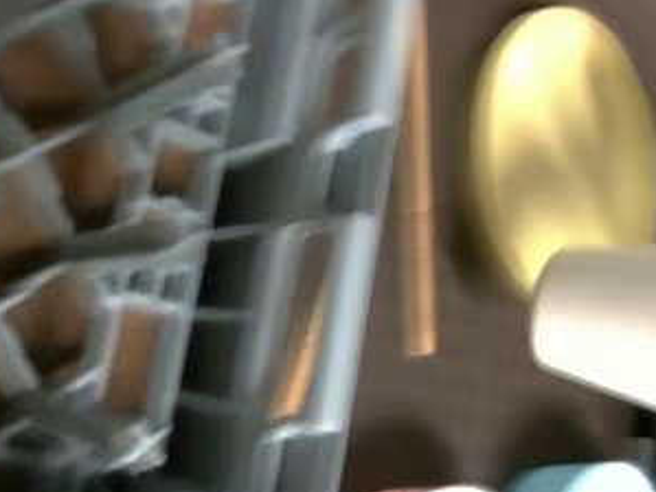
<question>Is the distance from the camera to the small white cup @ (643, 328) greater than the distance to the grey dish rack @ (23, 222)? Return a boolean.</question>
<answer>true</answer>
<question>Please compare the yellow plate @ (567, 143) and pixel (488, 440) and say which is nearer to the camera.</question>
<answer>pixel (488, 440)</answer>
<question>what is distance of pixel (104, 266) to the camera
Use cm.</question>
<answer>24.9 centimetres</answer>
<question>Work out how far pixel (189, 403) is from the camera's viewpoint. Use cm.</question>
<answer>25.5 centimetres</answer>
